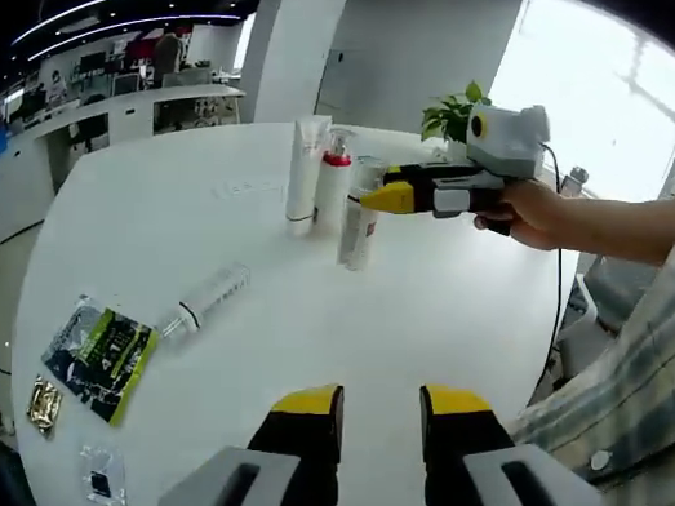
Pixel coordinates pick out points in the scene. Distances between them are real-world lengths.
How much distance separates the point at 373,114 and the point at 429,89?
2.404ft

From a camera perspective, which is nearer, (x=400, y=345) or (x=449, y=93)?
(x=400, y=345)

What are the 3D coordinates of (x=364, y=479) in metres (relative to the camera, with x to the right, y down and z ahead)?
(0.014, 0.186, 0.167)

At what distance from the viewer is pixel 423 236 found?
498 millimetres

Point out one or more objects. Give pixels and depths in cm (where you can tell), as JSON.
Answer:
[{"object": "pump bottle", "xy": [334, 182], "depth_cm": 38.6}, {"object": "white table", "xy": [469, 309], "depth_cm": 35.9}, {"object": "potted plant", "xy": [453, 119], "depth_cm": 88.6}, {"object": "tube", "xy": [303, 167], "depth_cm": 35.3}, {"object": "green packet", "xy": [97, 347]}]

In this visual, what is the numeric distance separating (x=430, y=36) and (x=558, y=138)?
1616mm

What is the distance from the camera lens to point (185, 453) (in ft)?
0.502

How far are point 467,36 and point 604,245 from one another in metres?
2.746

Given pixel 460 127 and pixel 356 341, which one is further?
pixel 460 127

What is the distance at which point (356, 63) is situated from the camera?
2.707 metres

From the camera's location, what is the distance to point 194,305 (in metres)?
0.252

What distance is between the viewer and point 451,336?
31.2 centimetres

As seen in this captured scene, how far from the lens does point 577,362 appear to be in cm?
59.4

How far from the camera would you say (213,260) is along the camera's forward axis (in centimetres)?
34.2

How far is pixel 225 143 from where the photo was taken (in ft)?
2.363

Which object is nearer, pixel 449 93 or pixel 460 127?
pixel 460 127

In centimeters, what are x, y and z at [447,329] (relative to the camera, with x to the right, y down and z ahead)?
(13.9, 9.9, 32.0)

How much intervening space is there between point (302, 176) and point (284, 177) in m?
0.246
